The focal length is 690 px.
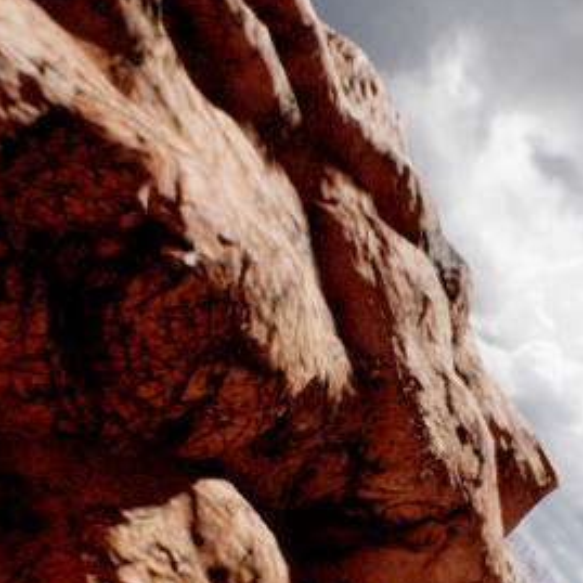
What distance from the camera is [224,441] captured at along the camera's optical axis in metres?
23.6

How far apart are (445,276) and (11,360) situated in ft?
79.8

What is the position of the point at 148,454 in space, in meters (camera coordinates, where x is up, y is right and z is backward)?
(-5.24, -4.53, -22.08)

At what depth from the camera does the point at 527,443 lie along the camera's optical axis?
42.0 meters

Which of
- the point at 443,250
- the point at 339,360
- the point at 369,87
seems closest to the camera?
the point at 339,360

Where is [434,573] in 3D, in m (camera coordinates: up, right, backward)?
(-14.00, 7.12, -32.17)

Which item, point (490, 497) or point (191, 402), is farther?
point (490, 497)

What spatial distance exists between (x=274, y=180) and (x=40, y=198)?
13249 mm

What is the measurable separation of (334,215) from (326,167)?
2.48m

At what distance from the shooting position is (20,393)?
19311 millimetres

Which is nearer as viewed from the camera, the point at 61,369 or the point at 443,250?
the point at 61,369

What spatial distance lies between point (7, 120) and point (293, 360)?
34.9ft

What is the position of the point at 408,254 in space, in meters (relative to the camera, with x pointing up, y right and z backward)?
(1.63, 5.82, -34.68)

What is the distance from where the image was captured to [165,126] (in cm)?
2490

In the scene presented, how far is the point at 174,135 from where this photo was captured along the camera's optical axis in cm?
2469

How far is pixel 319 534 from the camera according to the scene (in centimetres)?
3187

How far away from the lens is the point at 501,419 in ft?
130

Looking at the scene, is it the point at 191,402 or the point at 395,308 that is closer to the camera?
the point at 191,402

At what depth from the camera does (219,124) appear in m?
28.5

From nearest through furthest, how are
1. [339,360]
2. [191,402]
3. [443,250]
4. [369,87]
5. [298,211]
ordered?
[191,402] < [339,360] < [298,211] < [443,250] < [369,87]

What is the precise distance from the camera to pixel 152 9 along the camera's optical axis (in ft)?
88.5

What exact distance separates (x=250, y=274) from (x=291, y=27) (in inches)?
609

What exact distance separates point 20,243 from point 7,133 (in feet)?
9.25
